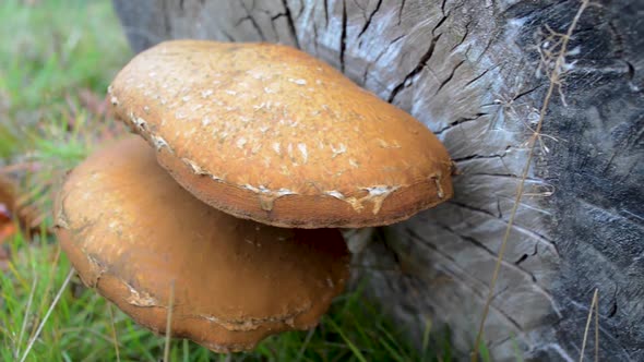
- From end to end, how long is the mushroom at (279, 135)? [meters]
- 0.115 m.
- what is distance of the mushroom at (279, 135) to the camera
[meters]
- 0.272 m.
